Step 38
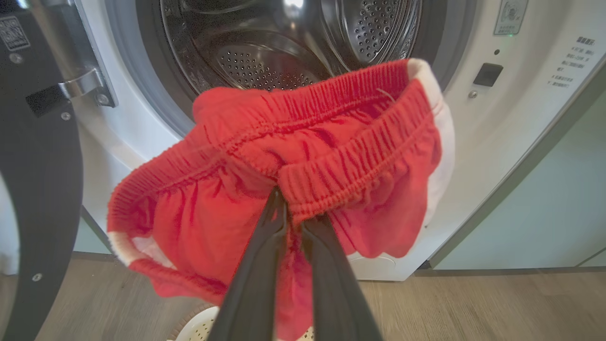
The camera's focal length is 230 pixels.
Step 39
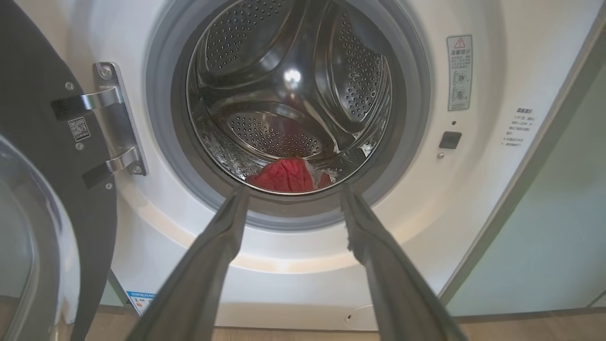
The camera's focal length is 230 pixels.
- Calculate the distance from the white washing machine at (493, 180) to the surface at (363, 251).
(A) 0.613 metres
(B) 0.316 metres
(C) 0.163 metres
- B
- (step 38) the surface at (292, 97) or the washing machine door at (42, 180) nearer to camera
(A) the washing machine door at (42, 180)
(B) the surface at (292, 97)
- B
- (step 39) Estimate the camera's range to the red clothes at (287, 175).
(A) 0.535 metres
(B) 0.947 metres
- A
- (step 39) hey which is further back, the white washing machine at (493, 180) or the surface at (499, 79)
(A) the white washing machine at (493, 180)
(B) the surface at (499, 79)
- A
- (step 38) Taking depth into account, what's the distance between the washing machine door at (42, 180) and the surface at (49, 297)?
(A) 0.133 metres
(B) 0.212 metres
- A
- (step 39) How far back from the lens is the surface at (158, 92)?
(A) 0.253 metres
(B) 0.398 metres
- A
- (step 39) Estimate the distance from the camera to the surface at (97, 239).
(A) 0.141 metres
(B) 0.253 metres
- B
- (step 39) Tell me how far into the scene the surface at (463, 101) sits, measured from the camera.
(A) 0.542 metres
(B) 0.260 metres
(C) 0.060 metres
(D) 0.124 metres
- B
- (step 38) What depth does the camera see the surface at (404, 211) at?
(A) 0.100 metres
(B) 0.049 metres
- A
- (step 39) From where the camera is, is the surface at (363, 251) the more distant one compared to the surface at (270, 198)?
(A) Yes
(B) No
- B
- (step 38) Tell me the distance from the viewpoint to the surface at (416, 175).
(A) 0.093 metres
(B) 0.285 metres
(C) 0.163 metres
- A
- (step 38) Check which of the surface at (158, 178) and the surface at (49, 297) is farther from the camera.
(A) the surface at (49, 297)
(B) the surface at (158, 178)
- A
